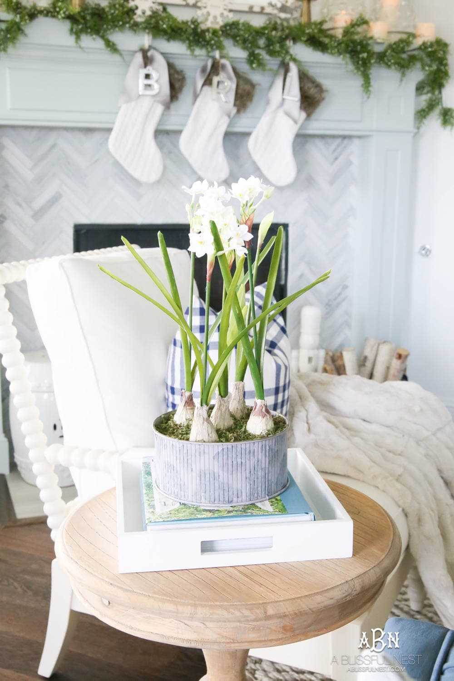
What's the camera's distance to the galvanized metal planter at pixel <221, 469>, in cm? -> 178.5 centimetres.
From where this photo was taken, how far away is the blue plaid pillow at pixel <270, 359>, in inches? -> 98.6 inches.
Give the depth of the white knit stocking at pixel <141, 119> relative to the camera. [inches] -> 160.8 inches.
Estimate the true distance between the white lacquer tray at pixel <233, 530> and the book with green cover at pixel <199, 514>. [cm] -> 7.3 centimetres.
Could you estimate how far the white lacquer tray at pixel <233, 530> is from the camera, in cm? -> 173.9 centimetres.
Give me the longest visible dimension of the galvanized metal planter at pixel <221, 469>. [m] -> 0.233 metres.
